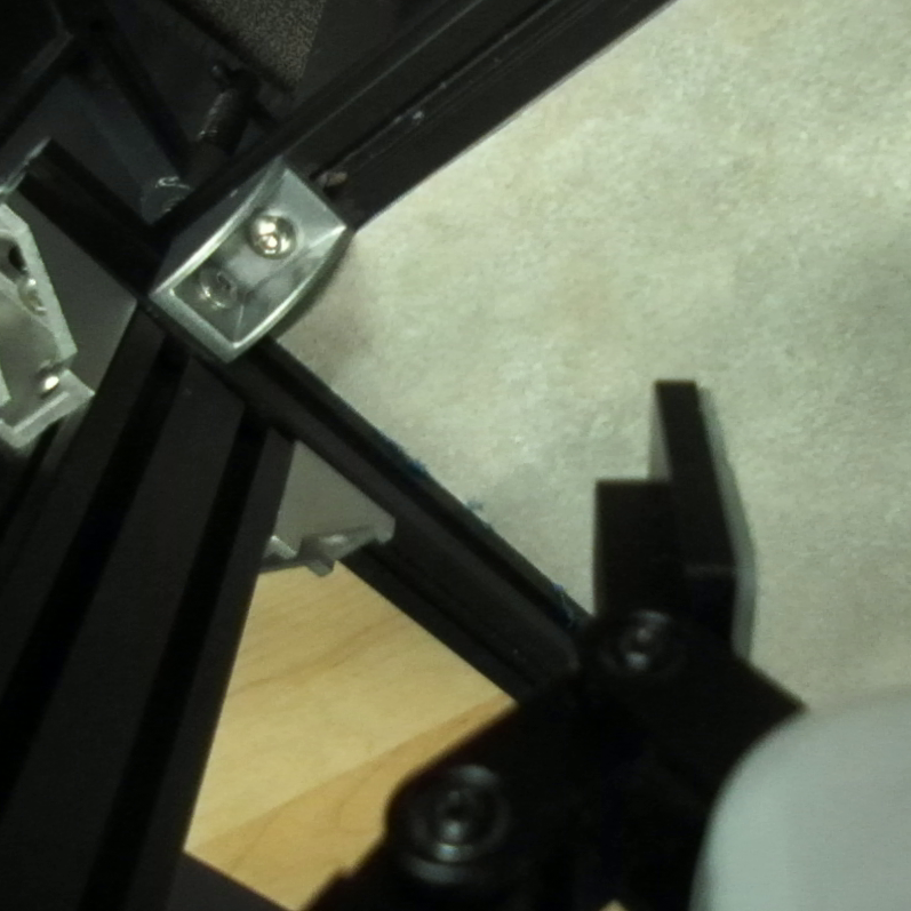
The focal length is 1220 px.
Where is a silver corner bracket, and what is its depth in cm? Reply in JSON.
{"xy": [252, 258], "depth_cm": 22.6}
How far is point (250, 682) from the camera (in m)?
0.316
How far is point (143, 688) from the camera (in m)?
0.176
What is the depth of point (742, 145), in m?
0.222
